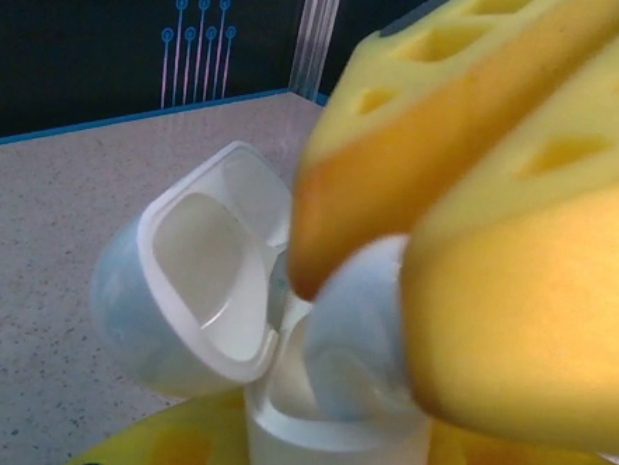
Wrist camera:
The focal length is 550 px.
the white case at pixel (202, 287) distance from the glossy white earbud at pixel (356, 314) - 1.0 in.
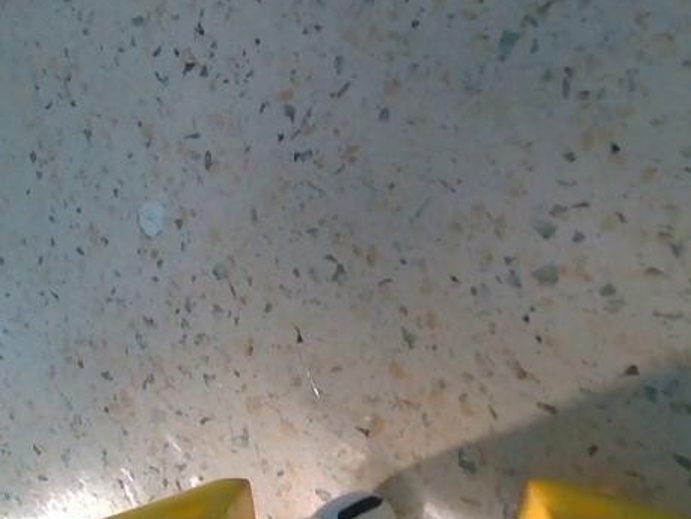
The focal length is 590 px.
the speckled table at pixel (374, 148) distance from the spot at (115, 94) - 2.5 in.
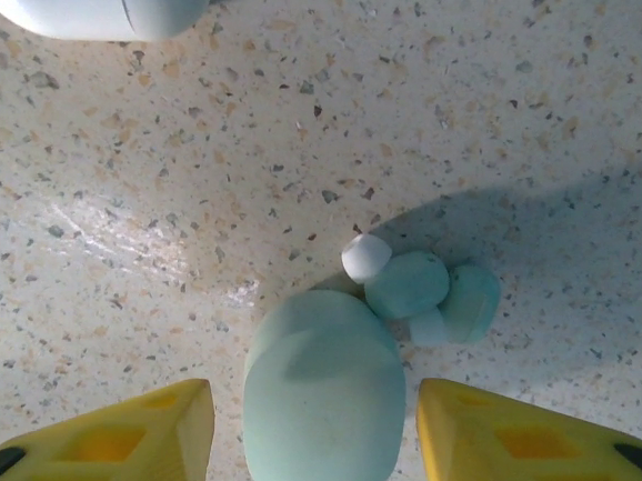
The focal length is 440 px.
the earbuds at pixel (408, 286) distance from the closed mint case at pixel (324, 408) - 1.4 in.
